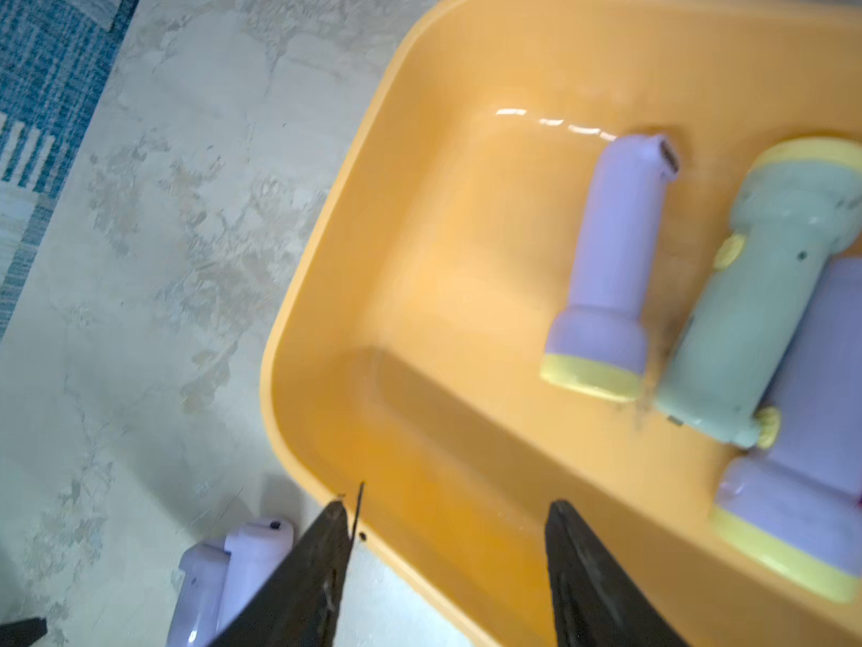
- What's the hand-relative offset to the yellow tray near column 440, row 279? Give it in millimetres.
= left: 6, up: 3, forward: 165
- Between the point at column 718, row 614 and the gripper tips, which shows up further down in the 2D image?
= the point at column 718, row 614
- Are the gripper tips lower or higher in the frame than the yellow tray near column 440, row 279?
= lower
